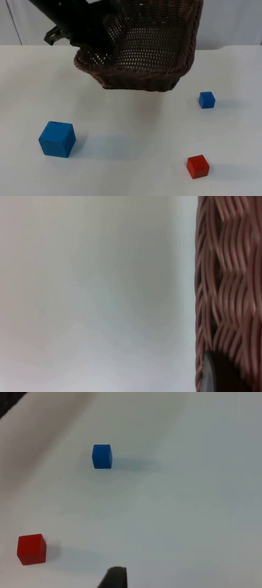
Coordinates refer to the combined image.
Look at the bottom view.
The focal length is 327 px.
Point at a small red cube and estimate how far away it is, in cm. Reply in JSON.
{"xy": [31, 548], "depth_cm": 42.1}
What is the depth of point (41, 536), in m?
0.43
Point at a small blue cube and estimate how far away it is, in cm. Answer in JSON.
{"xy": [101, 456], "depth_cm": 52.8}
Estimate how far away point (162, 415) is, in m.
0.64
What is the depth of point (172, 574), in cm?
42.2
